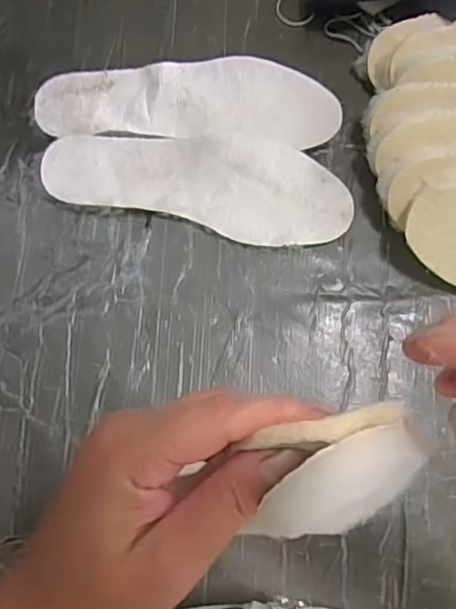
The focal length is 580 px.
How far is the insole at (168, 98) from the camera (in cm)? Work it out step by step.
Opposite edges: (35, 94), (343, 110)
Physical size ≈ 29.6 cm
Apparent size = √((343 − 35)² + (110 − 94)²) = 308 px
Depth = focal length × physical size / apparent size = 580 × 29.6 / 308 = 55.7 cm
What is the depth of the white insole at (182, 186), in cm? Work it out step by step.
Opposite edges: (44, 152), (353, 214)
Physical size ≈ 29.5 cm
Apparent size = √((353 − 44)² + (214 − 152)²) = 315 px
Depth = focal length × physical size / apparent size = 580 × 29.5 / 315 = 54.3 cm
